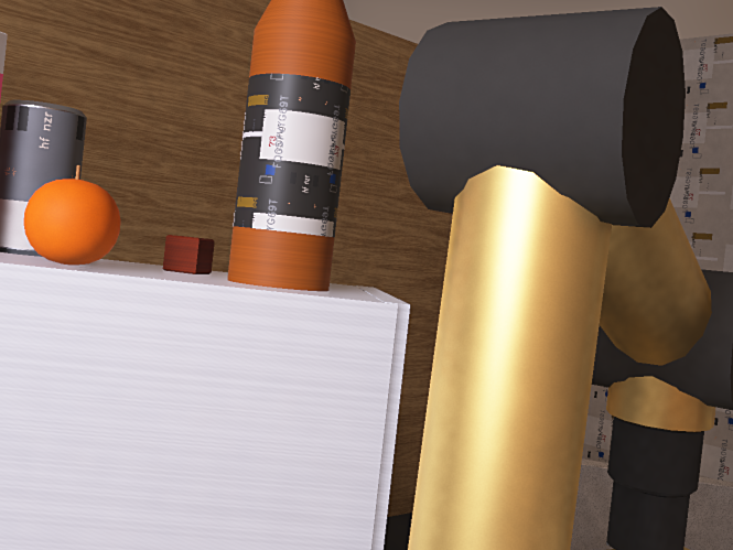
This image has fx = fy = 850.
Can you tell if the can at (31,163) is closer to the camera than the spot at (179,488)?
No.
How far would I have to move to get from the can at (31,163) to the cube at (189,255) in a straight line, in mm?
145 millimeters.
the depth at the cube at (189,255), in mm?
661 millimeters.
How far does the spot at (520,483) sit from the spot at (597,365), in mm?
296 millimeters.
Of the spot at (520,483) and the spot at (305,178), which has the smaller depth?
The spot at (520,483).
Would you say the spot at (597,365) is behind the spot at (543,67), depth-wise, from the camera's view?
Yes.
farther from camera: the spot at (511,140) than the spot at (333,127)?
No.
